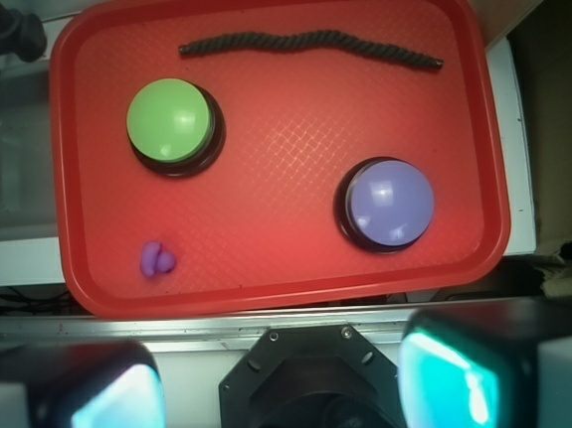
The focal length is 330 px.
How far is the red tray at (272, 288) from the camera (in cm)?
29.8
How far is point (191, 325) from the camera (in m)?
0.28
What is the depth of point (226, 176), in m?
0.29
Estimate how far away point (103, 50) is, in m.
0.29
